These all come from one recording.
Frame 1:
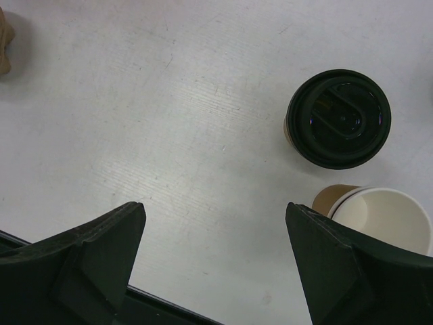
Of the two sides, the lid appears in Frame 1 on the right.
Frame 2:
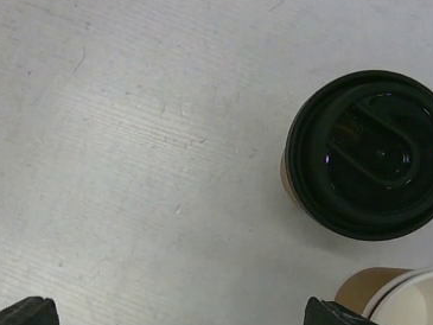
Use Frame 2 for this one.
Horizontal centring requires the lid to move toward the left.
